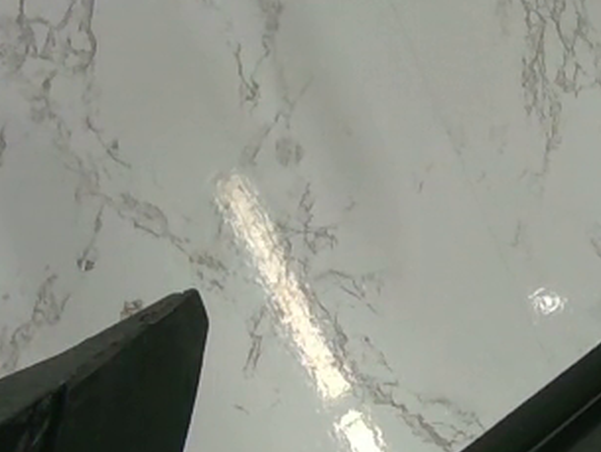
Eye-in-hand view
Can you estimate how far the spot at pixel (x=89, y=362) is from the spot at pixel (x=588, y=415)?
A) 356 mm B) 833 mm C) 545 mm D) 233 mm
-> A) 356 mm
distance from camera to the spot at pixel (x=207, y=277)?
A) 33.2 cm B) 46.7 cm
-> A) 33.2 cm
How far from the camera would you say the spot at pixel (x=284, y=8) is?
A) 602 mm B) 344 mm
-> B) 344 mm
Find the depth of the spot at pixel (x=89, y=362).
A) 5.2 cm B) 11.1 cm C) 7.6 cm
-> B) 11.1 cm
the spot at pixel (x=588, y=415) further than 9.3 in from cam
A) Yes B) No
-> A) Yes
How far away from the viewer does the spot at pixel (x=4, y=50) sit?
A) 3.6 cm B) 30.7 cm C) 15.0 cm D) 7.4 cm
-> B) 30.7 cm
